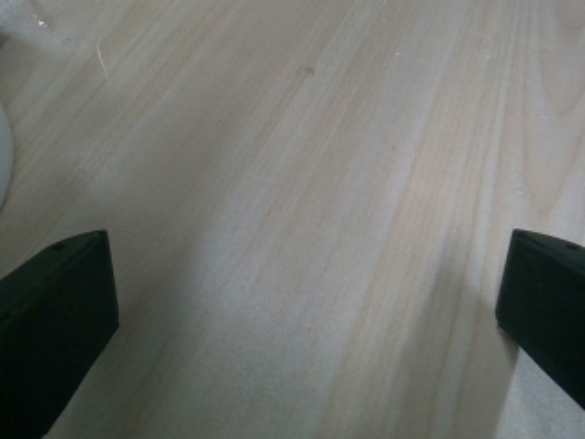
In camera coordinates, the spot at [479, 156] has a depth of 12 cm.
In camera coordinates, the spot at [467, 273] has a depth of 11 cm.
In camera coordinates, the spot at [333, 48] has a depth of 14 cm.
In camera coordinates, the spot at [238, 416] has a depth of 9 cm.
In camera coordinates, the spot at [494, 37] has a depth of 15 cm.
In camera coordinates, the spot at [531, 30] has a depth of 15 cm.
